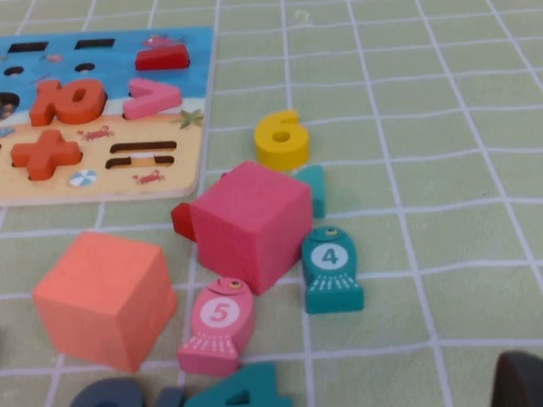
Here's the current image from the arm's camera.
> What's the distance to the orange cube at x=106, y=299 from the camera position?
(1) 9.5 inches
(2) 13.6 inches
(1)
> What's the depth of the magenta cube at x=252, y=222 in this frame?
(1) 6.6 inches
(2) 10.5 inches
(2)
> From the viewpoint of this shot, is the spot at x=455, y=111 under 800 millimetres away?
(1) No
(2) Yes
(2)
